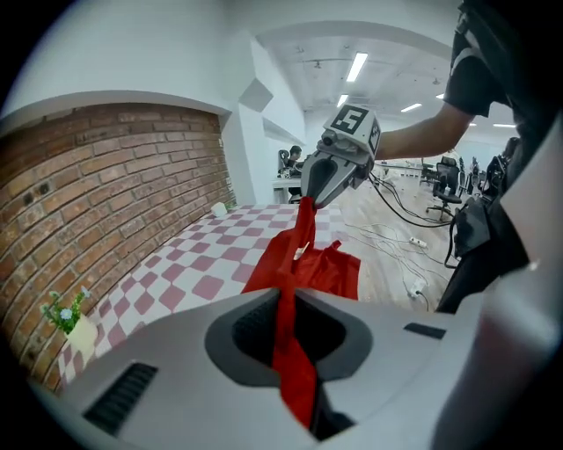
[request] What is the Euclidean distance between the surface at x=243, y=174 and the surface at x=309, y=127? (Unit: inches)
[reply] Approx. 217.8 inches
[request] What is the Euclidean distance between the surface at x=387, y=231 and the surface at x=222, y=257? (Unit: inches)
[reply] Approx. 82.3 inches
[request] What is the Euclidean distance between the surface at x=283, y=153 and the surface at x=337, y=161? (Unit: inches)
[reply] Approx. 91.6 inches
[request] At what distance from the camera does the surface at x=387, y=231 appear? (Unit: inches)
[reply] Approx. 63.9 inches
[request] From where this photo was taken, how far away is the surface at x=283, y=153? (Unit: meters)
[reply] Approx. 2.215 meters
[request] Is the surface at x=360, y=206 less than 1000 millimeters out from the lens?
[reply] No
